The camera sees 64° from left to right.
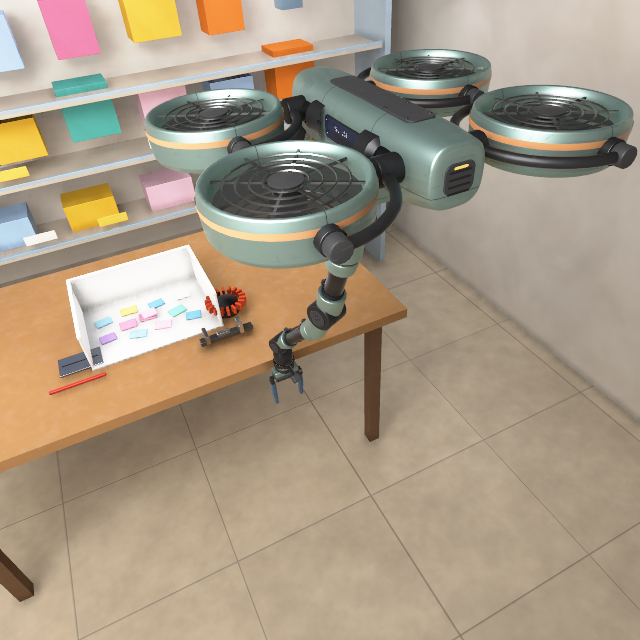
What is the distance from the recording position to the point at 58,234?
2.574 meters

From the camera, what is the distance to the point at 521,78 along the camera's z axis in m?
2.365

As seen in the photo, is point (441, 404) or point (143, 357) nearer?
point (143, 357)

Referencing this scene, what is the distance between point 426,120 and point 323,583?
1738 mm

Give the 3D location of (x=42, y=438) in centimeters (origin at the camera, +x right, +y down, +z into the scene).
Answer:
(-81.6, 34.9, 151.4)

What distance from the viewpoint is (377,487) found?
221.9 cm

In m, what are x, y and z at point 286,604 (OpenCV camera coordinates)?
(-0.122, 1.038, 1.878)

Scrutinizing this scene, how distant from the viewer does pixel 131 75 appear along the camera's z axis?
96.12 inches

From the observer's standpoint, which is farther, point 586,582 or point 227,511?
point 227,511

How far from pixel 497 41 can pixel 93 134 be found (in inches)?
76.21

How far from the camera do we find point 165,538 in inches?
82.58

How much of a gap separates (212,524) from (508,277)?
200.8 cm

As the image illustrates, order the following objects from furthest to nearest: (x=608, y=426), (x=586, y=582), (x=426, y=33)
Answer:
(x=426, y=33) > (x=608, y=426) > (x=586, y=582)

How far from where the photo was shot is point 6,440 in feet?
4.973

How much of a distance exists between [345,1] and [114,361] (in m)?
2.324

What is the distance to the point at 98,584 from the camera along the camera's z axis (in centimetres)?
197.2

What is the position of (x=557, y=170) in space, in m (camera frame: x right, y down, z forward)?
(0.360, -0.227, 0.780)

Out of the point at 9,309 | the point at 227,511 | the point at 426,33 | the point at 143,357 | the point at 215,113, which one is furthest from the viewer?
the point at 426,33

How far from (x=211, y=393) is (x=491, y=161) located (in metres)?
2.142

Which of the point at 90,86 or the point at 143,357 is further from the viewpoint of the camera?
the point at 90,86

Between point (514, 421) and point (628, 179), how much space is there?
3.787 feet

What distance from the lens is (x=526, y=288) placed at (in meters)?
2.792

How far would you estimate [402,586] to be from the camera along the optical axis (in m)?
1.903
